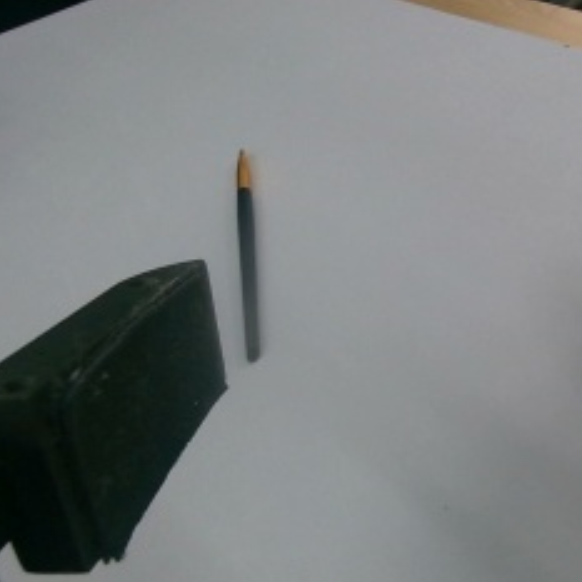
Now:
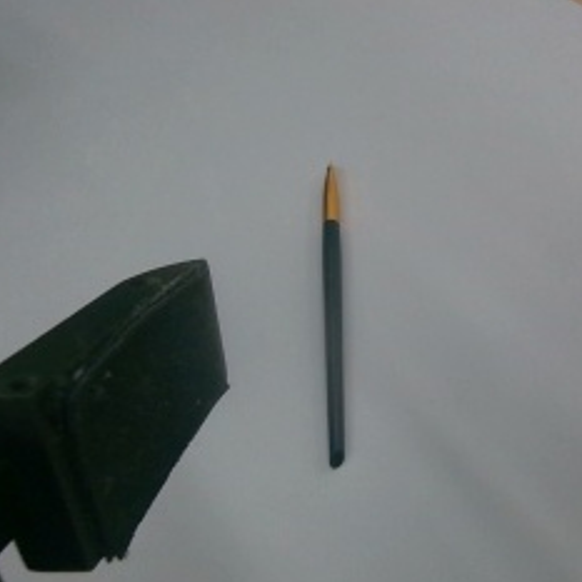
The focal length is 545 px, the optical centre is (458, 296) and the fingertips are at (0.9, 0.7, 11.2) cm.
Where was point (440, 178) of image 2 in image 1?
[337, 151]
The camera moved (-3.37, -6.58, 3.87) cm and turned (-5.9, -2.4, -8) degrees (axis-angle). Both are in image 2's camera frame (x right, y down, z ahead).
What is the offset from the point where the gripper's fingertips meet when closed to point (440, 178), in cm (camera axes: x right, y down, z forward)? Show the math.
Match in image 1: (337, 151)
Lens distortion: small
Without the rotation = (337, 151) rotated by (5.9, 2.4, 8) degrees = (383, 76)
Parallax in y = 76 - 178 = -102 px
Pixels from centre = 76 - 296 = -220 px
Depth = (focal length * move down - pixels from centre * move ahead) / parallax = (545 * (-6.58) - (-220) * 3.87) / (-102) = (-3586.1 - (-851.4)) / (-102) = -2734.7 / (-102) = 26.8 cm
Right of the camera = (x - centre x) * depth / focal length = (440 - 458) * 26.8 / 545 = -0.9 cm
Down from the camera = (y - centre y) * depth / focal length = (178 - 296) * 26.8 / 545 = -5.8 cm
Offset = (right, down, depth) - fingertips = (-0.9, -5.8, 26.8) - (0.9, 0.7, 11.2) = (-1.8, -6.5, 15.6) cm
Would the fingertips close on that exact spot? no
